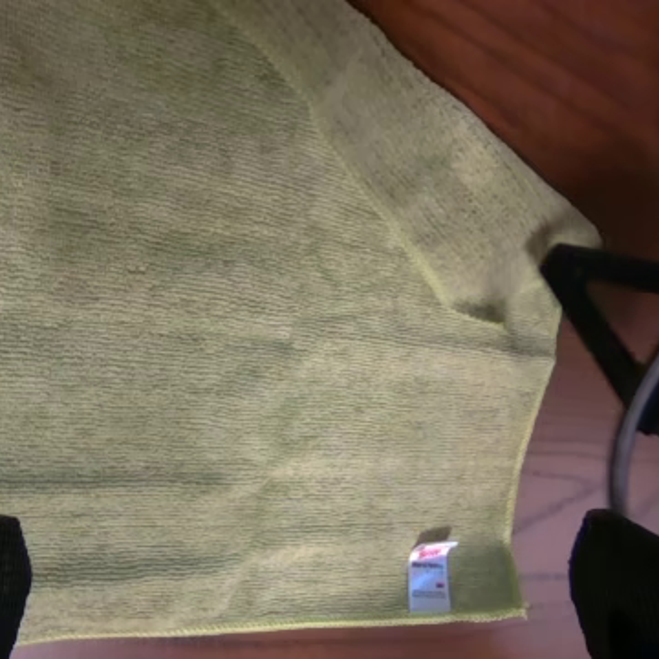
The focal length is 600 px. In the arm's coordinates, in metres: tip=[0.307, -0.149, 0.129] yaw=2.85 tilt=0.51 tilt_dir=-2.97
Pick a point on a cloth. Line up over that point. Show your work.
Cloth: at (187, 326)
Spot straight below the gripper: (115, 342)
Gap right in the image ≈ 0.027 m
Gap up in the image ≈ 0.003 m
Image right, in the arm's axes = (cos(yaw), sin(yaw)) = (cos(2.85), sin(2.85)) = (-0.958, 0.287)
Image up, in the arm's axes = (-sin(yaw), cos(yaw)) = (-0.287, -0.958)
Move = gap right · image right + gap up · image up = 0.027 · (-0.958, 0.287) + 0.003 · (-0.287, -0.958) = (-0.027, 0.005) m
New position = tip + move = (0.307, -0.149) + (-0.027, 0.005) = (0.280, -0.144) m
Distance to move = √((-0.027)² + 0.005²) = 0.027 m
Lined up already (within 0.02 m)? 0.027 ≥ 0.02, so no
